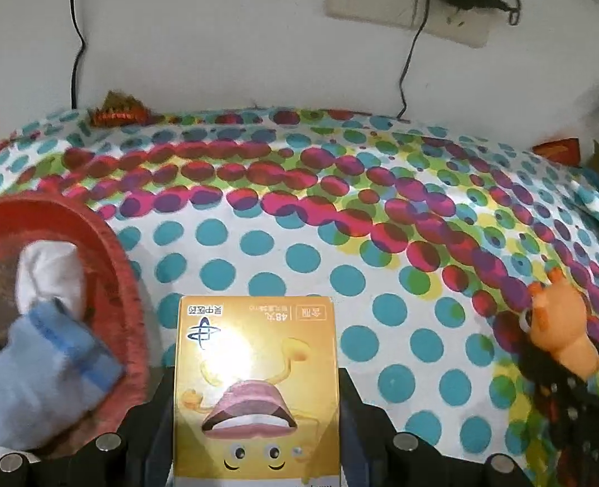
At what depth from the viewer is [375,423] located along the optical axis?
0.081 metres

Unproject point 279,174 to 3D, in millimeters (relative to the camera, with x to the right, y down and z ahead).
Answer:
(-17, -60, 294)

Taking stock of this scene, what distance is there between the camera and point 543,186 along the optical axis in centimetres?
33.7

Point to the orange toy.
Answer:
[560,334]

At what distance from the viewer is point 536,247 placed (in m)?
0.272

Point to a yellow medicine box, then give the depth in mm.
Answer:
(256, 411), 91 mm

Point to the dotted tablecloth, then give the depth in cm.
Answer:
(399, 311), 22.0 cm

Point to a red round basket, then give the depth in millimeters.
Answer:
[115, 254], 185 millimeters

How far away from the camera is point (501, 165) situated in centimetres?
34.8

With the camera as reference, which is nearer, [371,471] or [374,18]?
[371,471]

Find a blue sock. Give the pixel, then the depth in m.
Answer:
(47, 388), 0.130 m

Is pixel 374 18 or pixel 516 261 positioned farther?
pixel 374 18

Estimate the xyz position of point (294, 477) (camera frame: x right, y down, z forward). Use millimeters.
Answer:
(0, 67, 82)

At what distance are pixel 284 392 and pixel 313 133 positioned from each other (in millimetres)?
291

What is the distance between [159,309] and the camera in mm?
206

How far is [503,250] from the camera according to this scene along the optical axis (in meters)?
0.265

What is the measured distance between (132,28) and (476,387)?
43.3 centimetres

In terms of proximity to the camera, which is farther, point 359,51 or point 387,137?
point 387,137

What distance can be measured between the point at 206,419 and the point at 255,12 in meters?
0.338

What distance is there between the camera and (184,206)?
263 mm

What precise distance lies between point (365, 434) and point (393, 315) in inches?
5.87

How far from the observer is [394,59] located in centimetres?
31.7
